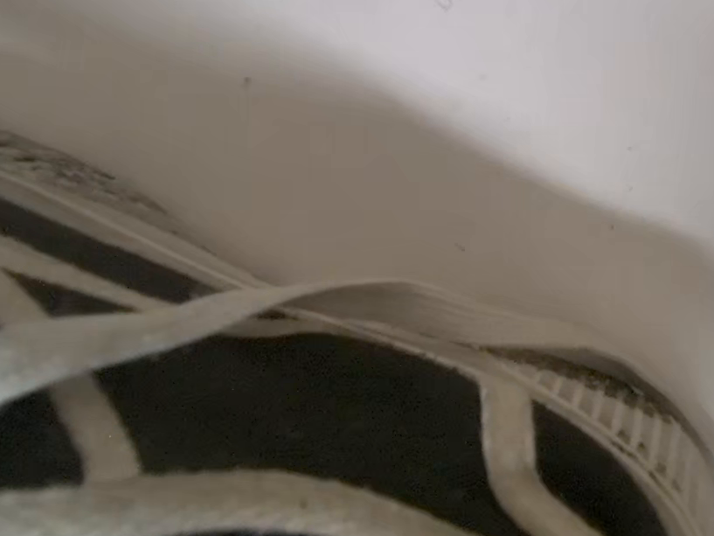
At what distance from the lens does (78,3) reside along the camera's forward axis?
17.5 centimetres

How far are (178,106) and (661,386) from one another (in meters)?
0.136

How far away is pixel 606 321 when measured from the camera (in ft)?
0.433

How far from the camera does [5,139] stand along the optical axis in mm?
177

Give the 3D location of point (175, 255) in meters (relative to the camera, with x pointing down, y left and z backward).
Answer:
(-0.002, 0.035, -0.141)

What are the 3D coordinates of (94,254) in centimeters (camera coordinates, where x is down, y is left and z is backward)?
(-0.2, 4.6, -13.2)

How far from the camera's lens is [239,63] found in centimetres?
16.1

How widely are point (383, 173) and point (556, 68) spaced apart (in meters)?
0.048

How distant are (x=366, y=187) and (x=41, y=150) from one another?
0.080 metres

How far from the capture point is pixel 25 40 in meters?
0.181

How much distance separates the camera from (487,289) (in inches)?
5.63

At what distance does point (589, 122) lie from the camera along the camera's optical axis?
0.128 metres

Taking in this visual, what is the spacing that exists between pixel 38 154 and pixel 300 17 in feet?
0.231

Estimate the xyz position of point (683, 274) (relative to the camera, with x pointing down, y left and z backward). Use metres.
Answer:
(0.001, -0.076, -0.123)

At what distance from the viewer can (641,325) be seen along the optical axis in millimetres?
129

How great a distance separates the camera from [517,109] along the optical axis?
0.442ft

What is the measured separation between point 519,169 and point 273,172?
62 mm
